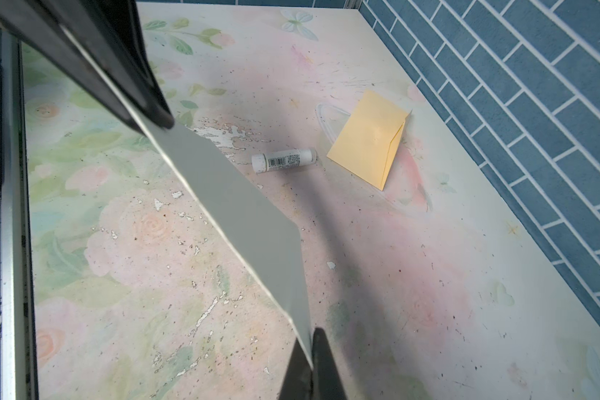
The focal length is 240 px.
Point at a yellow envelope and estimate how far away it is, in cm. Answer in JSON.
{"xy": [365, 145], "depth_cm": 45.6}
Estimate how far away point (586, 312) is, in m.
0.438
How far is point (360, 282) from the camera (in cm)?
33.7
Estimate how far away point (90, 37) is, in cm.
6.4
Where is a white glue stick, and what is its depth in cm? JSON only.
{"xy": [286, 159], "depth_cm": 36.8}
